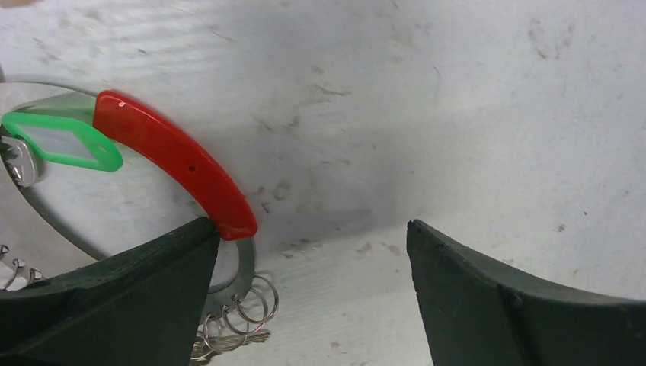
- Sideways move to line up with the red curved segment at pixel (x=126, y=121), please. Report lengths in millimetres.
= 69 left
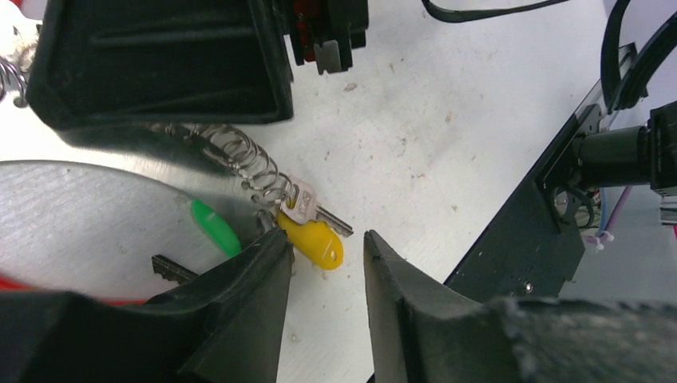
- Sideways move to line up with the yellow-tagged key, please. Report lengths in millimetres.
= 7 left
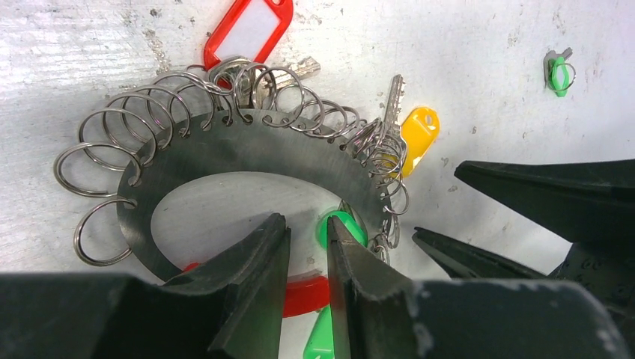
- Sideways move to line up with the yellow-tagged key, please. Report lengths in millimetres.
= 67 right
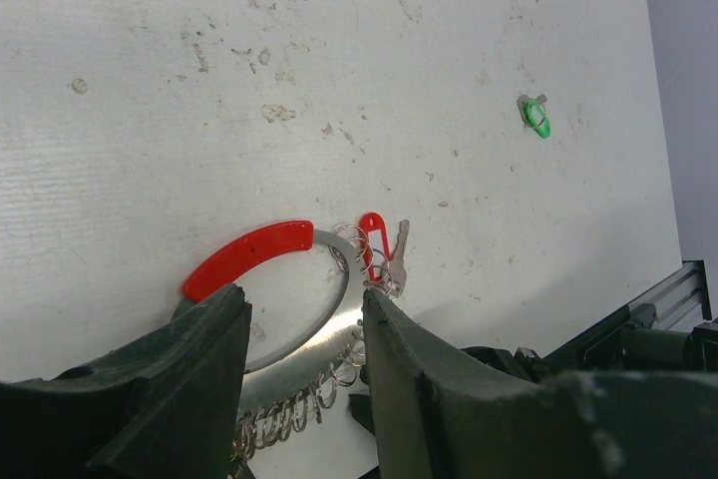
- Sideways move to line up with the red curved segment at pixel (x=280, y=239), please. Report lengths in millimetres.
= 16 left
